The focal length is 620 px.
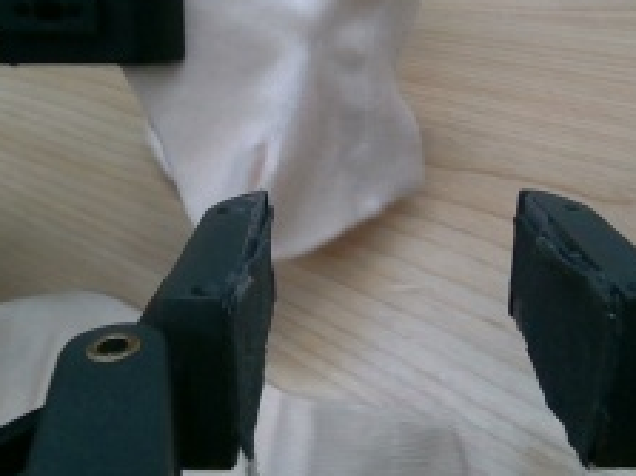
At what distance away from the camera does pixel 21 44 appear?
131 mm

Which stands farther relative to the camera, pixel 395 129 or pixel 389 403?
pixel 395 129

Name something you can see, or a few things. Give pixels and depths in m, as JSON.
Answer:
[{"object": "sock", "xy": [312, 81], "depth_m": 0.153}]

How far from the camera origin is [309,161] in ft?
0.525

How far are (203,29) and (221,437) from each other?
0.340ft

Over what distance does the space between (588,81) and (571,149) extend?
0.030m

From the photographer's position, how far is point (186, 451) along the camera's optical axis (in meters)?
0.078

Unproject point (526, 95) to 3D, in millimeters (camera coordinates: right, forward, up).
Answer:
(68, 196, 46)

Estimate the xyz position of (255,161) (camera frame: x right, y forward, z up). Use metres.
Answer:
(-0.015, 0.155, 0.019)

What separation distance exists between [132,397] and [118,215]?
0.164 metres

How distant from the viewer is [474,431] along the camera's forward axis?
140 mm

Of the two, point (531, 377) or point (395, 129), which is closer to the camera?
point (531, 377)

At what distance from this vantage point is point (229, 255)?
8.3 cm

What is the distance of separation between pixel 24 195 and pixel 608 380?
0.223 m

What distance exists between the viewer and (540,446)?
13.4 cm

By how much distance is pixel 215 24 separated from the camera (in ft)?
0.486

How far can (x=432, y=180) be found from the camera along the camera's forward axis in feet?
0.612

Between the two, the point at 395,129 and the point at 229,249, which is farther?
the point at 395,129
